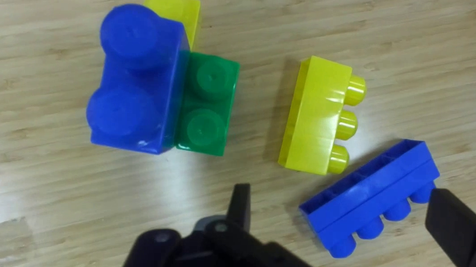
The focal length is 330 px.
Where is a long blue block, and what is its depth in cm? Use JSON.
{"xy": [373, 201], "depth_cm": 28.1}
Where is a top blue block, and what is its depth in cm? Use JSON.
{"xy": [135, 81], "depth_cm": 15.4}
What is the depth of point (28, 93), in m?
0.250
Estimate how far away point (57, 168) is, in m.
0.261
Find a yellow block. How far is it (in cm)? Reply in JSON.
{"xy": [316, 114], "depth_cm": 26.5}
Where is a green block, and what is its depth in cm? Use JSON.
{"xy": [209, 103], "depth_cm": 20.5}
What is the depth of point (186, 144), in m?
0.198
